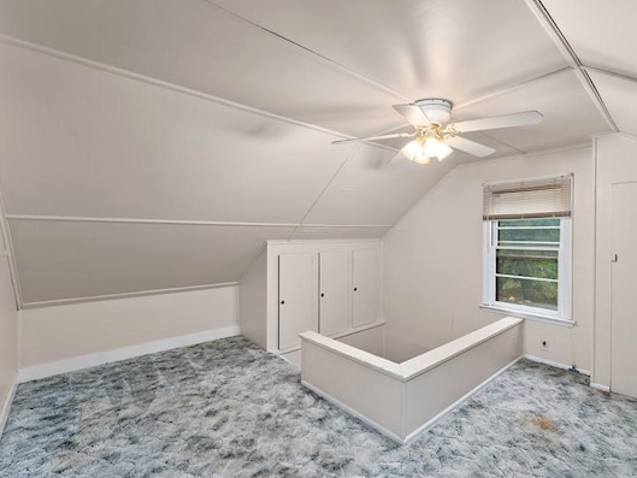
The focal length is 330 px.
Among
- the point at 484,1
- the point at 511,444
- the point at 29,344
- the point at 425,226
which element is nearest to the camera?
the point at 484,1

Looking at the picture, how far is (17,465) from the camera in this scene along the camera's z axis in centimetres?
209

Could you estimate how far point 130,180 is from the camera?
2489mm

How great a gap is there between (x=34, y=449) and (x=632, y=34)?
12.2ft

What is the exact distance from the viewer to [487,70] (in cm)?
169

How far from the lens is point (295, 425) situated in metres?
2.37

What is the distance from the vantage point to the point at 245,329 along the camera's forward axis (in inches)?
171

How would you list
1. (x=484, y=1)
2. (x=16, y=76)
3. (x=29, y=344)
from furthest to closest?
(x=29, y=344)
(x=16, y=76)
(x=484, y=1)

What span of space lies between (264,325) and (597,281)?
3.39 metres

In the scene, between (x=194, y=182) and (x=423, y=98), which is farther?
(x=194, y=182)

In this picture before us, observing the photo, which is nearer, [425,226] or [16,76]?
[16,76]

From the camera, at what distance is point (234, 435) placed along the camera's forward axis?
2.30m

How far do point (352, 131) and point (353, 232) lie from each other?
204 cm

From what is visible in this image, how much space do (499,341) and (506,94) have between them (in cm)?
220

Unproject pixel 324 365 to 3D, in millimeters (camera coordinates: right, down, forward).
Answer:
(61, 1043, 2714)

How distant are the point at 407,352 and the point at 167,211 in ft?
11.9

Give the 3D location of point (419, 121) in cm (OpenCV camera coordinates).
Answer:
(59, -68, 185)

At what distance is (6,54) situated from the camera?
5.33 feet

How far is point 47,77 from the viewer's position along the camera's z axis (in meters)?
1.77

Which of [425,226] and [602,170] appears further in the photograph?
[425,226]

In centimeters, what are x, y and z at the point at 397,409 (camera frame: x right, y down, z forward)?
(52, 111, 210)

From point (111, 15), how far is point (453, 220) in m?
3.70

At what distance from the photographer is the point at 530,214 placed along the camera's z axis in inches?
130
